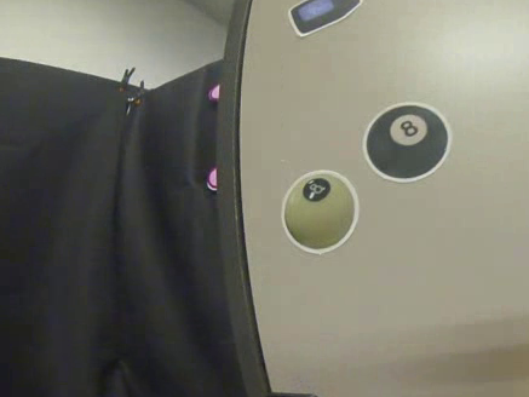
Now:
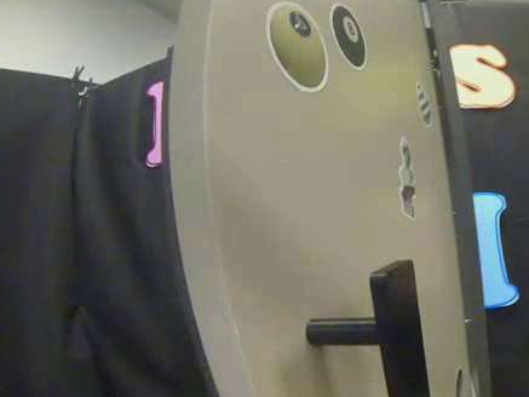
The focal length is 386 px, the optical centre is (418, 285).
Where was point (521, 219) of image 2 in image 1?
out of view
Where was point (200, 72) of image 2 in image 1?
moved
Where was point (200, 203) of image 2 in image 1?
moved
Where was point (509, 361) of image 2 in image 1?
out of view
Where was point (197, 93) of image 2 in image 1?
moved
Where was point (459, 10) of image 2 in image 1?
out of view
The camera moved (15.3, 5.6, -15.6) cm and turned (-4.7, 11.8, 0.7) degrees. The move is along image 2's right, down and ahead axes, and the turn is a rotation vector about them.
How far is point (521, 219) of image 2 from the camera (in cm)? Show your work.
In image 1: out of view, so can't triangulate
Depth ≈ 82.0 cm
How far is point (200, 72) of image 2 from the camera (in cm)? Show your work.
In image 1: it moved, so can't triangulate
Depth ≈ 7.2 cm
